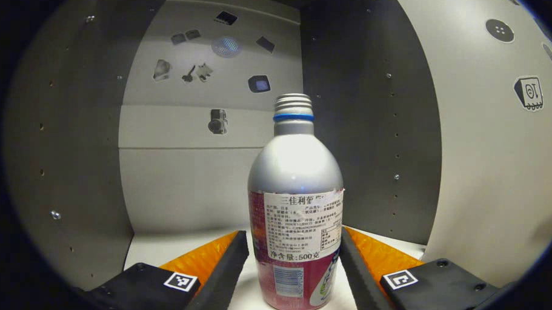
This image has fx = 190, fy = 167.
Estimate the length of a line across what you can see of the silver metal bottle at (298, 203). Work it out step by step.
Real size ~ 5.9 cm
Edge pixels: (248, 203), (343, 203)
Size in the image = 343 - 248 = 95 px
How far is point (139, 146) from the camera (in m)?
0.23
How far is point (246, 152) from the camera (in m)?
0.33
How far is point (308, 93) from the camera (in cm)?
38.8
